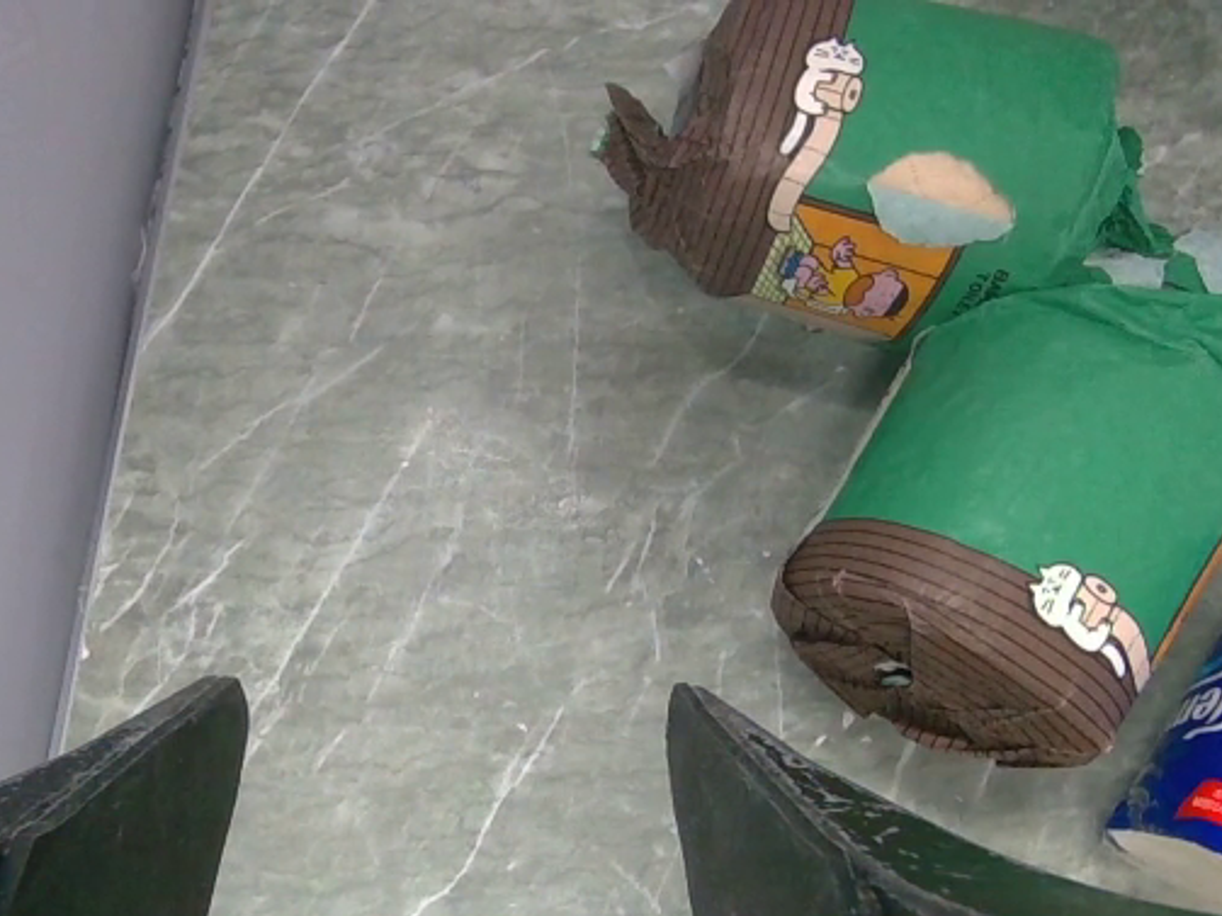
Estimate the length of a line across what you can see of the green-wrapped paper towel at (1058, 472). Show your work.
Actual size ≈ 15.8 cm
Endpoints: (904, 730), (1167, 290)
Apparent size = √((1167 − 904)² + (730 − 290)²) = 513 px
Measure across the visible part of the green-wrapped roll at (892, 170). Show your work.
Actual size ≈ 17.1 cm
Endpoints: (611, 170), (1135, 170)
Apparent size = 1135 − 611 = 524 px
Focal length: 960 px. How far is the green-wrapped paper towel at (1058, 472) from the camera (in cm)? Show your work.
Depth = focal length × actual size ÷ apparent size = 960 × 15.8 ÷ 513 = 29.6 cm
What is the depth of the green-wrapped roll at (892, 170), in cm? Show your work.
Depth = focal length × actual size ÷ apparent size = 960 × 17.1 ÷ 524 = 31.3 cm
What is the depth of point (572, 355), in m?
0.40
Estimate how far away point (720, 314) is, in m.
0.39
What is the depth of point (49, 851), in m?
0.09
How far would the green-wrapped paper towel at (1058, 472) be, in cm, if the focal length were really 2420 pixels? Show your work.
Depth = focal length × actual size ÷ apparent size = 2420 × 15.8 ÷ 513 = 74.5 cm
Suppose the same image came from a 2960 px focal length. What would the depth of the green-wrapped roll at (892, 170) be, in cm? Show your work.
Depth = focal length × actual size ÷ apparent size = 2960 × 17.1 ÷ 524 = 96.6 cm
